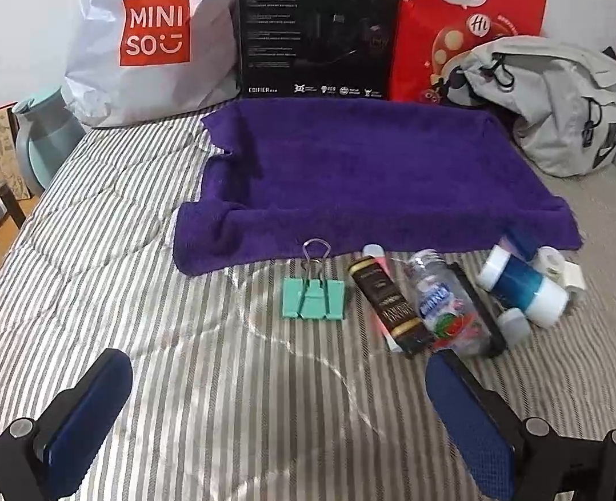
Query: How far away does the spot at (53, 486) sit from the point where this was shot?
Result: approx. 1.9 in
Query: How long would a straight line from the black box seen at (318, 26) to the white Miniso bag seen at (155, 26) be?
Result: approx. 8.1 in
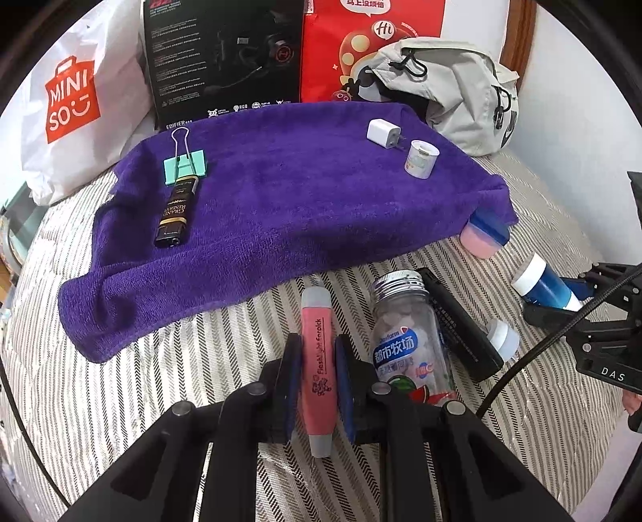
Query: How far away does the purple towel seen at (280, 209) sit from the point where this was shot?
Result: approx. 7.0 in
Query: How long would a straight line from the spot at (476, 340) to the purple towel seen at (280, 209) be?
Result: approx. 6.2 in
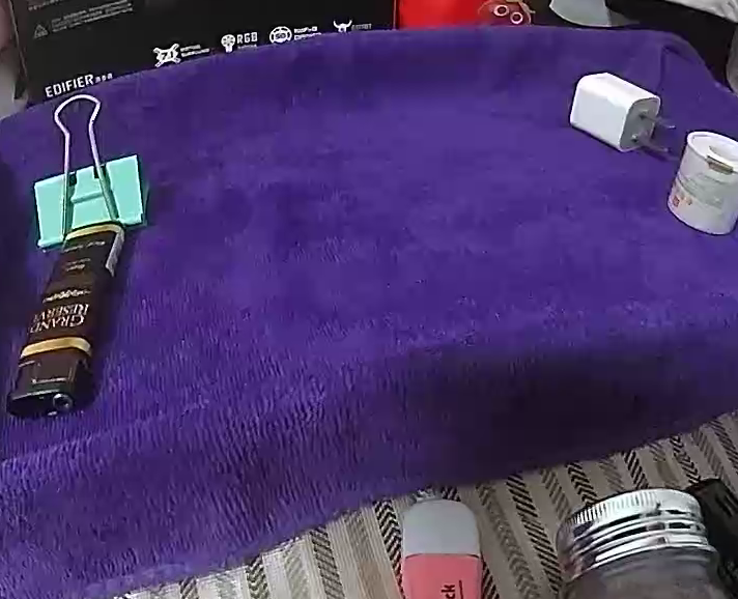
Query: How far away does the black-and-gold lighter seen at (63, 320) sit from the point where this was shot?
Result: approx. 6.8 in
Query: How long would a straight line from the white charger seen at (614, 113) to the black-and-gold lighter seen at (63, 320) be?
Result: approx. 8.8 in
